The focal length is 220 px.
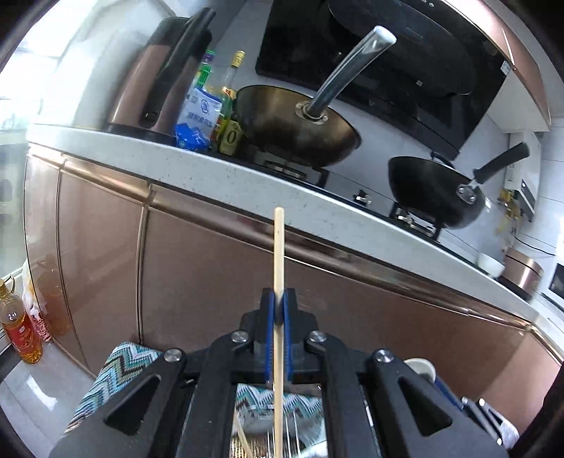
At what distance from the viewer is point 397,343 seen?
0.939 feet

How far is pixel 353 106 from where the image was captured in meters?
0.685

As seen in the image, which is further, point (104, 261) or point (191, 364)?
point (104, 261)

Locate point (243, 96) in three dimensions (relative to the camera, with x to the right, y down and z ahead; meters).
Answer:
(-0.077, -0.302, 0.388)

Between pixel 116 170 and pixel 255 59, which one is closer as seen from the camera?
pixel 116 170

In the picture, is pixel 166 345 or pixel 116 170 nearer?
pixel 116 170

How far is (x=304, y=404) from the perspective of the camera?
30.1 cm

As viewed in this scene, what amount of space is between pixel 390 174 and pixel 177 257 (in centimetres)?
54.3

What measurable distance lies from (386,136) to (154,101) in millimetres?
792

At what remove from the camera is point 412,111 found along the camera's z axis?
59.3cm

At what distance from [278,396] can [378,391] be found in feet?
0.303

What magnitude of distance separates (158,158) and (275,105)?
0.252 m

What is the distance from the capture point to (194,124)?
427 millimetres

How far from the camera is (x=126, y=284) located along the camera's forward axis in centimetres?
28.0

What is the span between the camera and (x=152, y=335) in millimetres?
307

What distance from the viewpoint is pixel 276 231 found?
0.146 m

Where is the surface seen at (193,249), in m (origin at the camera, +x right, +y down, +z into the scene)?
(-0.107, 0.016, 0.256)

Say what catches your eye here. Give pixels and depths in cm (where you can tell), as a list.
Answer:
- chopstick [278,268]: 13.5 cm
- glass holder [268,422]
